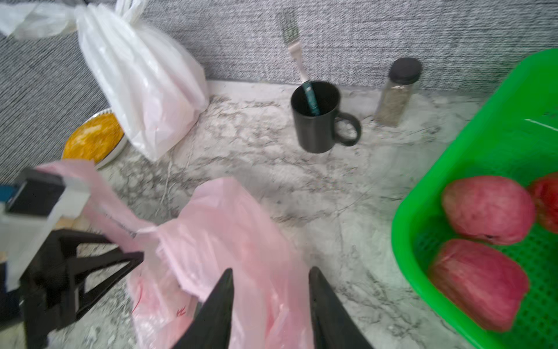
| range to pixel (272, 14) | 41.8 centimeters |
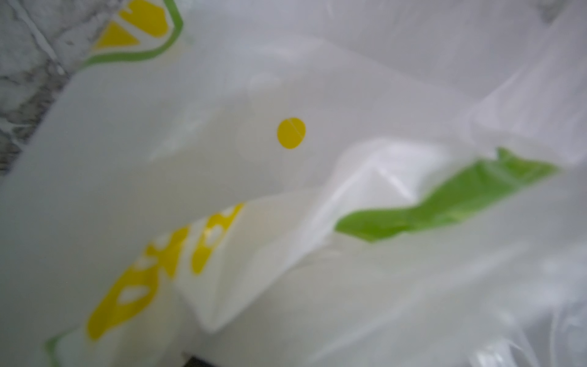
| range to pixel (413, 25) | 13.0 centimeters |
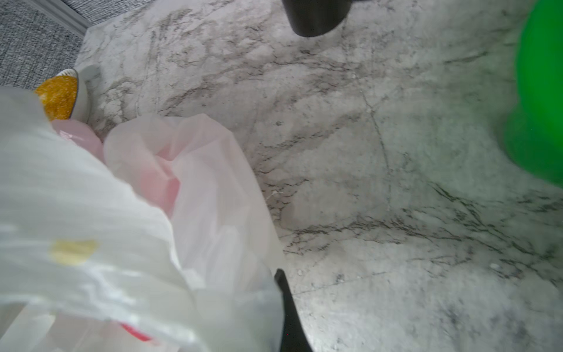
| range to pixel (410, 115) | 18.9 centimeters |
